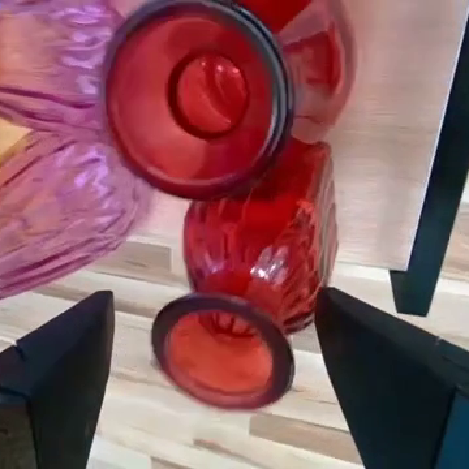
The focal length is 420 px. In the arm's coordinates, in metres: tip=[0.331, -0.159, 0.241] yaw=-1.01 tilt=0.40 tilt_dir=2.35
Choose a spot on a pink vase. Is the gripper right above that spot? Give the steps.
Pink vase: pixel (47, 214)
Where the gripper would land: (317, 129)
Error right in the image ≈ -0.078 m
Error up in the image ≈ 0.002 m
Image right, in the arm's axes = (cos(yaw), sin(yaw)) = (cos(-1.01), sin(-1.01)) = (0.532, -0.847)
Image up, in the arm's axes = (-sin(yaw), cos(yaw)) = (0.847, 0.532)
Move = error right × image right + error up × image up = -0.078 × (0.532, -0.847) + 0.002 × (0.847, 0.532) = (-0.040, 0.067) m
Goal = tip + move = (0.331, -0.159) + (-0.040, 0.067) = (0.291, -0.092) m
Distance to move = √((-0.040)² + 0.067²) = 0.078 m
Lined up (within 0.02 m)? 0.078 ≥ 0.02, so no
